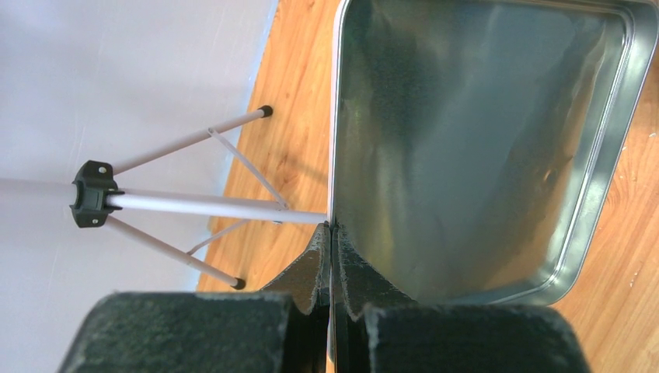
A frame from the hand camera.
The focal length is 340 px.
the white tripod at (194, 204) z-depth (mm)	321
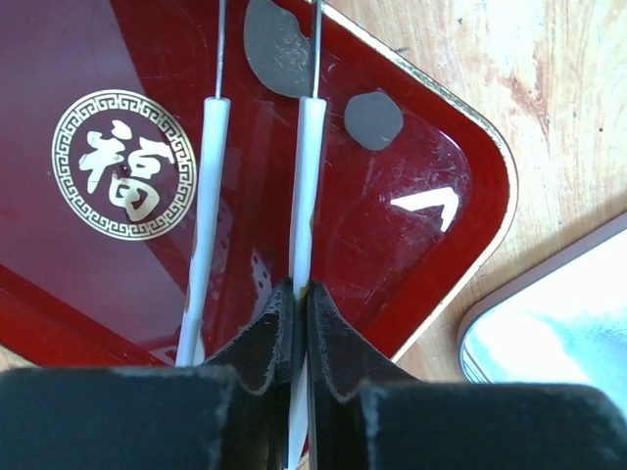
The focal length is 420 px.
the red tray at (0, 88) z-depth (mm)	149
